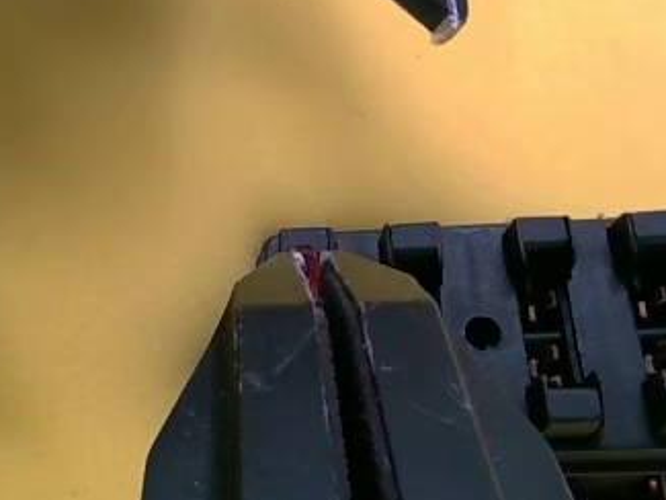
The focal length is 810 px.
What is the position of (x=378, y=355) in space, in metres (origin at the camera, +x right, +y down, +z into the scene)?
(0.004, 0.009, 0.073)

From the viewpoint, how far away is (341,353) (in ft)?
0.25

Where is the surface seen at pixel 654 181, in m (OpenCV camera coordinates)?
(0.060, -0.013, 0.155)

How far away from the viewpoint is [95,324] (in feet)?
0.38

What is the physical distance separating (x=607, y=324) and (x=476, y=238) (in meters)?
0.02

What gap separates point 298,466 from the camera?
62mm

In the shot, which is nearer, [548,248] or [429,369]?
[429,369]

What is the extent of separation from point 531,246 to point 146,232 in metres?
0.06

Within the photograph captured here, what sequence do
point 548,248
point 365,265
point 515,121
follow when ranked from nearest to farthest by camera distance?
point 365,265
point 548,248
point 515,121

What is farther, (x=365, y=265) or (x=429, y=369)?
(x=365, y=265)

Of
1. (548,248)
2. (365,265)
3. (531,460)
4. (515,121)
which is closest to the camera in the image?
(531,460)

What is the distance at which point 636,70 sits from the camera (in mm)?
164

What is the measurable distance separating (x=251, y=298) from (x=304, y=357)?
11 mm

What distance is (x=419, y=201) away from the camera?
0.462 ft

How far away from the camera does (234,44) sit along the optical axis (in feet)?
0.46

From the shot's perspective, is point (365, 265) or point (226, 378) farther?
point (365, 265)

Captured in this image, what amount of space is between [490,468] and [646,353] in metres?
0.06

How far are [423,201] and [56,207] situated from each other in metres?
0.06

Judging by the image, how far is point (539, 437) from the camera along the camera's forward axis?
69mm

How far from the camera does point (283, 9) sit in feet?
0.48

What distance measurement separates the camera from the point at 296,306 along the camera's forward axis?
0.08m

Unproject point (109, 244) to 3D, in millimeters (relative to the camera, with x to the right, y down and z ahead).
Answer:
(-34, -1, 122)

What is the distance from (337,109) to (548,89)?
43mm
